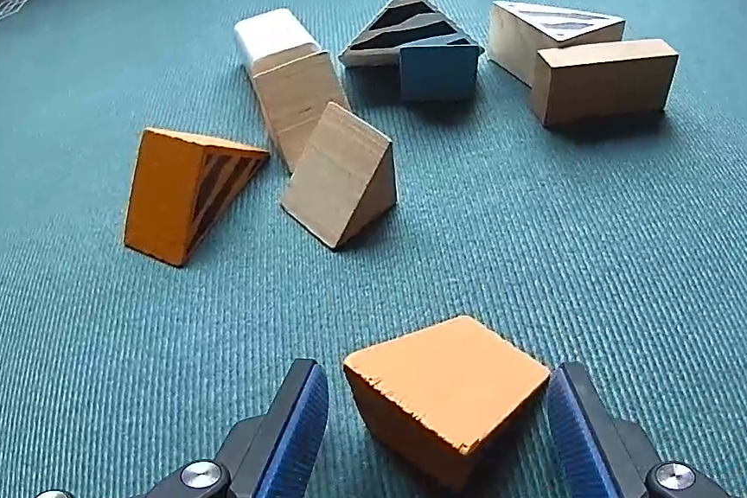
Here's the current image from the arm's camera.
Work out whether the blue block located at (435, 70) or the orange block located at (435, 394) is the more distant one. The blue block
How wide is the blue block located at (435, 70) from the gripper's point of view? I need it in cm. 3.0 centimeters
